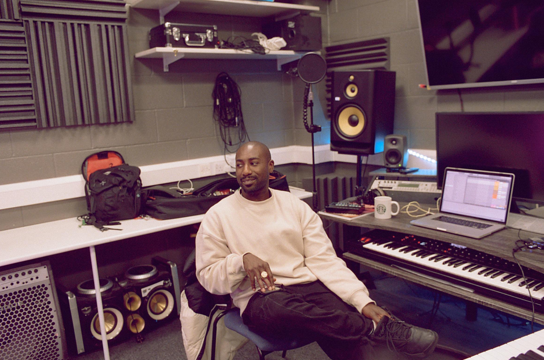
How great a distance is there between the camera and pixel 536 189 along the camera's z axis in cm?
194

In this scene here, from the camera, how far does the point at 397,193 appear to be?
242 cm

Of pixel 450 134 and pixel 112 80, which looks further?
pixel 112 80

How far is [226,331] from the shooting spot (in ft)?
6.27

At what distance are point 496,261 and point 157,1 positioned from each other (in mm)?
2244

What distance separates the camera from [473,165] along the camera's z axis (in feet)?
7.08

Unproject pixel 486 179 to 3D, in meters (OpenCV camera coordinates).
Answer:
(0.96, 0.00, 2.00)

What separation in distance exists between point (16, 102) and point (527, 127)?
2.52m

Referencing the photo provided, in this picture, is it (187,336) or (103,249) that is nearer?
(187,336)

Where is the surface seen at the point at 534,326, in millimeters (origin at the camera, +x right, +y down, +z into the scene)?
(1420, 794, 2401)

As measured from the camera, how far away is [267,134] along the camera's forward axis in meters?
3.38

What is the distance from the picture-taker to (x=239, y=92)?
3.17m

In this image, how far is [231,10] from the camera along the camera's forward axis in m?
2.96

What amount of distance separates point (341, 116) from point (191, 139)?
1012mm

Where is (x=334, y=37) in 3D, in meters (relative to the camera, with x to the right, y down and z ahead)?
(0.47, -1.09, 3.38)

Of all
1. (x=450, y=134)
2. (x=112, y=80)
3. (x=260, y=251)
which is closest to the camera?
(x=260, y=251)

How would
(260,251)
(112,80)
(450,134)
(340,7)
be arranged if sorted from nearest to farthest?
(260,251) → (450,134) → (112,80) → (340,7)

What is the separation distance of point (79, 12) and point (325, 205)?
2025 mm

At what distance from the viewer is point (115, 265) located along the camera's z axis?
9.13 ft

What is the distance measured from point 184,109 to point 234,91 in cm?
39

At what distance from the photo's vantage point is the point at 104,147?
2.69 metres

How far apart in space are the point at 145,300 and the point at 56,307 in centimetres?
48

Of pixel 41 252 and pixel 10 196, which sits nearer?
pixel 41 252
